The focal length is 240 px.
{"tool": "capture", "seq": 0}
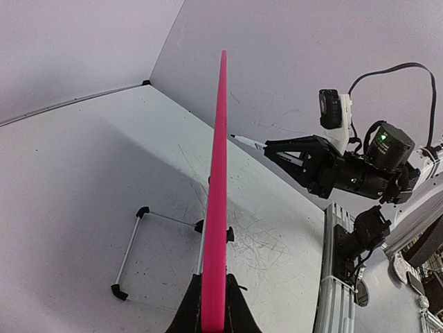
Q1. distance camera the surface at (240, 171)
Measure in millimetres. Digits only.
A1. 612

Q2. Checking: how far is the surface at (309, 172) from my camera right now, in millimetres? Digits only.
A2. 312

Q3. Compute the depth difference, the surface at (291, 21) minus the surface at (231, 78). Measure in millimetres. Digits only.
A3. -130

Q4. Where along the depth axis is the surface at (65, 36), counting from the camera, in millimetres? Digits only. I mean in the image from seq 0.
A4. 386

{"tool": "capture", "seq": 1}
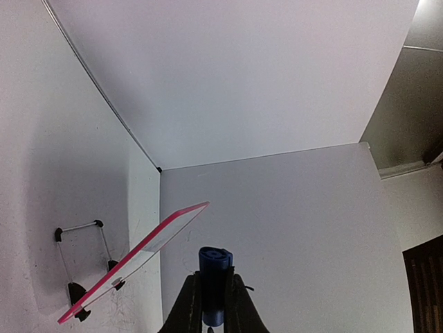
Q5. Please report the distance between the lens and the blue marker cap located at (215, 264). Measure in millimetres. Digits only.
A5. 87

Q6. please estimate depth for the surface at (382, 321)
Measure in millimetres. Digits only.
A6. 587

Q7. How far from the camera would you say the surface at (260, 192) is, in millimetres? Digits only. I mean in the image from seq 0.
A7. 583

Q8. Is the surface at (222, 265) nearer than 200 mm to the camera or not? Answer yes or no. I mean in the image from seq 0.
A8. Yes.

